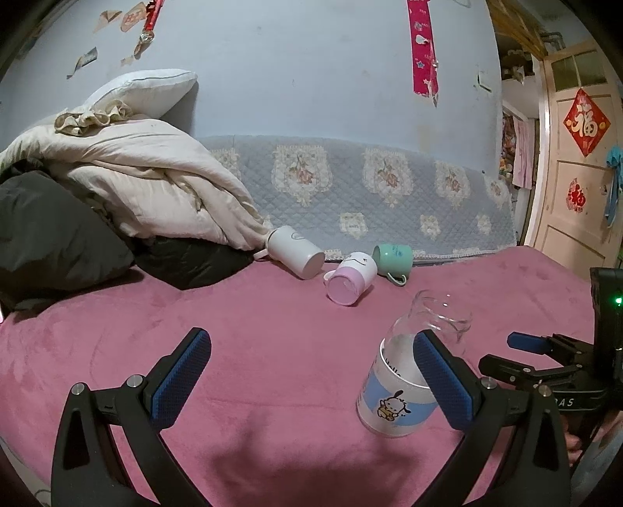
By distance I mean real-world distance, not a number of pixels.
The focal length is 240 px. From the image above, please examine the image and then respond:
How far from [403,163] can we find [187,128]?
2.600 ft

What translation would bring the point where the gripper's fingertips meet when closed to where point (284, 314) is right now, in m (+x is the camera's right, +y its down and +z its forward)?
(-0.041, 0.052, 0.247)

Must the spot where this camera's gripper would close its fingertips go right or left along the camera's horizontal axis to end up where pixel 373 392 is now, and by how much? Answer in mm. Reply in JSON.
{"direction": "right", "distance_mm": 56}

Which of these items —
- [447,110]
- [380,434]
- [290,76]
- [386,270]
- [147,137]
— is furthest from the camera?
[447,110]

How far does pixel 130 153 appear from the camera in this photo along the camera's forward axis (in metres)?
0.33

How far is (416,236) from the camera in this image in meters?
0.76

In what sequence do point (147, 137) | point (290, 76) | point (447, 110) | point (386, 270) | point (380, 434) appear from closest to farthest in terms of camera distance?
point (380, 434)
point (147, 137)
point (386, 270)
point (290, 76)
point (447, 110)

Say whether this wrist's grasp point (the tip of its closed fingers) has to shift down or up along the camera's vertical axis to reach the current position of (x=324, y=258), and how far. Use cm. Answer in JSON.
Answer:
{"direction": "up", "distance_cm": 4.0}

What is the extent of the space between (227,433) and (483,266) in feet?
2.73

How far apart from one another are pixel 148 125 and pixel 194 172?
0.613ft

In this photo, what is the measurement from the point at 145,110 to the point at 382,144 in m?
0.80

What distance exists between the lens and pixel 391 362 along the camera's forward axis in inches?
6.65

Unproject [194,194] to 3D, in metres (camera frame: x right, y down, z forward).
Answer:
(-0.244, -0.139, 0.448)

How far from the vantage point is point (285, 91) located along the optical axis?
69.1cm

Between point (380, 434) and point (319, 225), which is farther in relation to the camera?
point (319, 225)

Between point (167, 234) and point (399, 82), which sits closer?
point (167, 234)

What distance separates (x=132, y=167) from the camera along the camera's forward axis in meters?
0.34

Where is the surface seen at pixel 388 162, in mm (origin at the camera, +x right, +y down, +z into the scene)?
(265, -332, 735)

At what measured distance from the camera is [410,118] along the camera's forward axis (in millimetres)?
759

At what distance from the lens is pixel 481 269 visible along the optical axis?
62.9 cm

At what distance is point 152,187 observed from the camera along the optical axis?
0.37 meters

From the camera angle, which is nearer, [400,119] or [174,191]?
[174,191]

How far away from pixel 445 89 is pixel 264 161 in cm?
84.2

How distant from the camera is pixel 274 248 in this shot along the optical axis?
52.7cm

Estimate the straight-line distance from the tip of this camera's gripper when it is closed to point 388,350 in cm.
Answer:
8.6

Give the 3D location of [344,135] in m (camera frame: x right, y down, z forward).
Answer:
(0.121, -0.451, 0.770)

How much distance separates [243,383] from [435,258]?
2.376 ft
